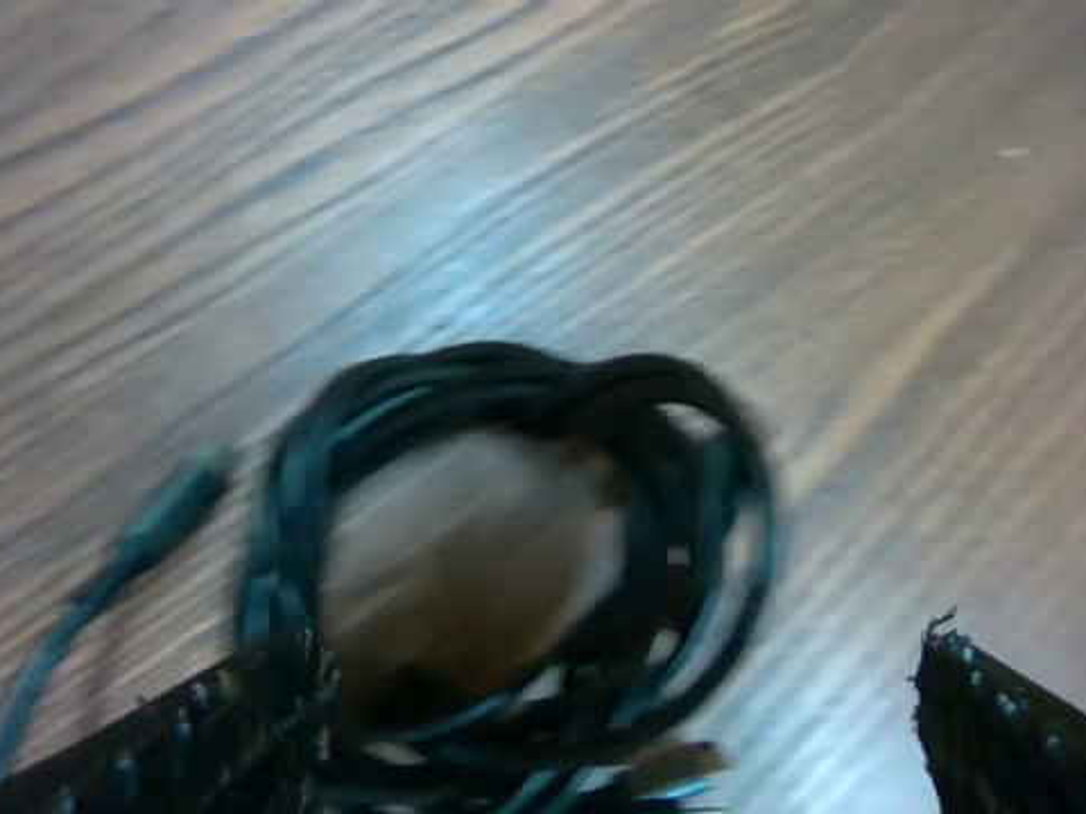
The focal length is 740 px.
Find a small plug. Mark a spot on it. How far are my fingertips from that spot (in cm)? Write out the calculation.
Where the fingertips would meet: at (626, 668), depth ≈ 9.5 cm
Small plug: at (188, 485), depth ≈ 16.7 cm
Ahead = object depth - fingertip depth = 16.7 - 9.5 = 7.2 cm
Right of the fingertips ≈ -10.1 cm
Down from the fingertips ≈ -1.6 cm
Straight-line distance = √(ahead² + right² + down²) = √(7.2² + (-10.1)² + (-1.6)²) = 12.5 cm
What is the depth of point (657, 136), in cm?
19.1
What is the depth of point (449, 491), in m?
0.178
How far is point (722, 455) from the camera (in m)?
0.188
